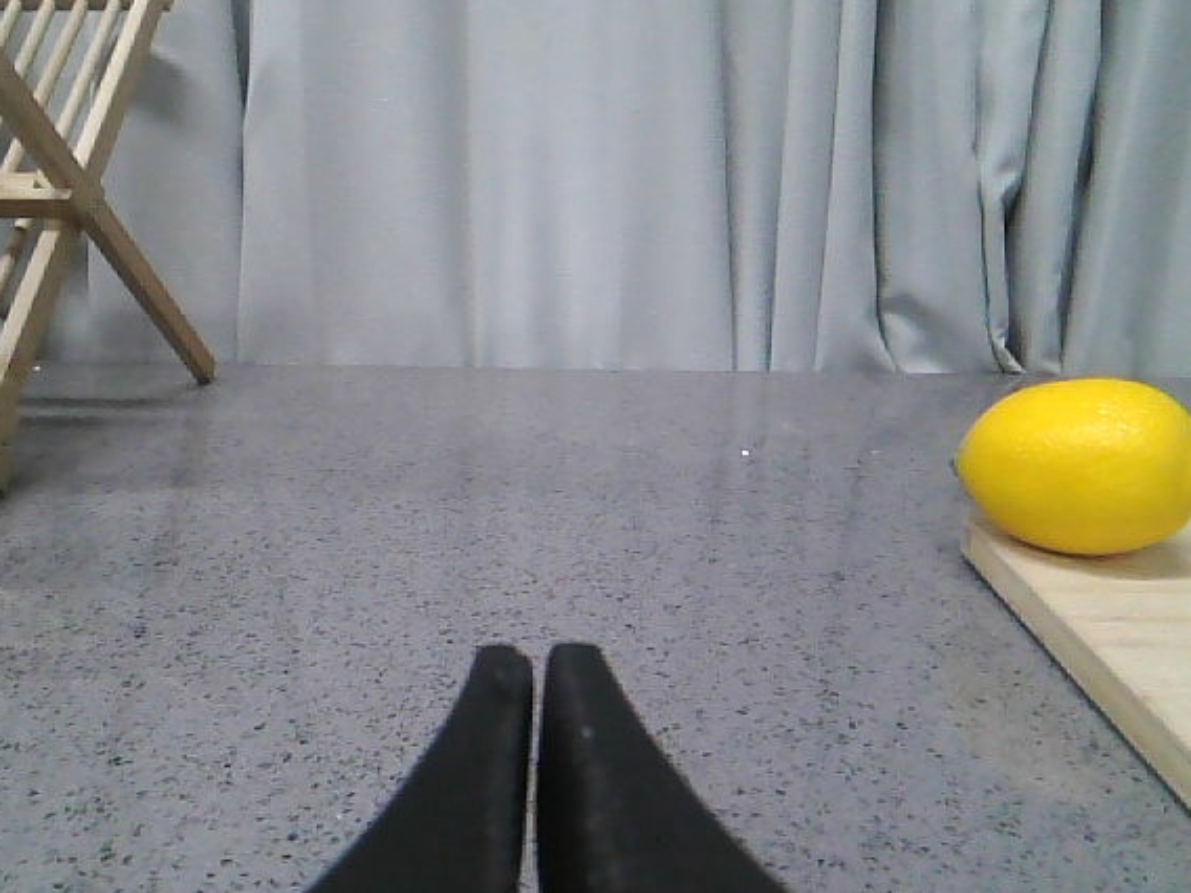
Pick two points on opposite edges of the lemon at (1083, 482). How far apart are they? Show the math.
True span ≈ 6.4 cm
Edge pixels: (1083, 380), (1083, 554)
Span in the image = 554 − 380 = 174 px
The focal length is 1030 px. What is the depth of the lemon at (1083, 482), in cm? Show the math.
Depth = focal length × true span / span in the image = 1030 × 6.4 / 174 = 37.9 cm
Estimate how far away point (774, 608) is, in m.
0.397
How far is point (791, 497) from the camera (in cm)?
51.2
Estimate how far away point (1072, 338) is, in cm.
75.6
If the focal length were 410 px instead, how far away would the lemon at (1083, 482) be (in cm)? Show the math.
Depth = focal length × true span / span in the image = 410 × 6.4 / 174 = 15.1 cm
